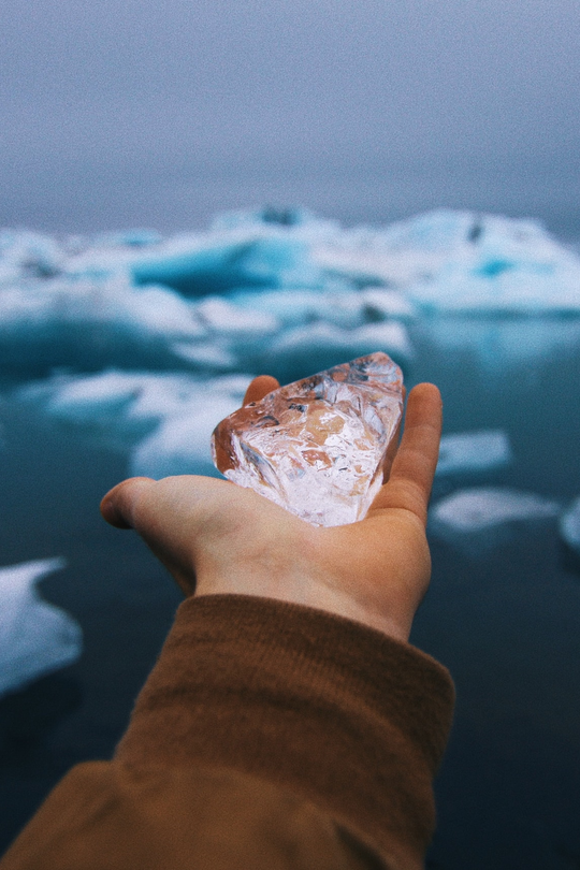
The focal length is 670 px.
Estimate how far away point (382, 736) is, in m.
0.14
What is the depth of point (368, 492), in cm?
23.6
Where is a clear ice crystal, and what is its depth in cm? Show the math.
Location: (317, 440)
Opposite edges: (233, 481), (401, 397)
Size in the image = √((401 - 233)² + (481 - 397)²) = 188 px
Physical size ≈ 7.0 cm
Depth = focal length × physical size / size in the image = 670 × 7.0 / 188 = 24.9 cm
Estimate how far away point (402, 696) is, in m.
0.15
